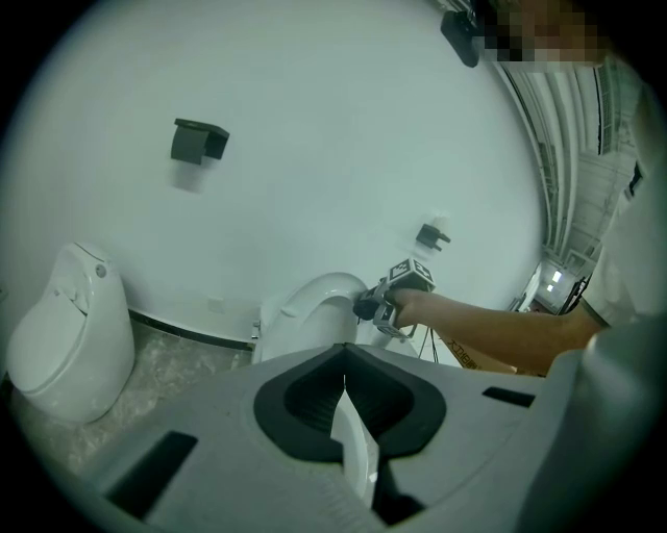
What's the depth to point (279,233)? 0.62 m
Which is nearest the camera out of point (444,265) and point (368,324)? point (368,324)
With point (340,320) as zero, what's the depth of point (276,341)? -0.07 m
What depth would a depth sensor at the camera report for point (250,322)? 0.78 m
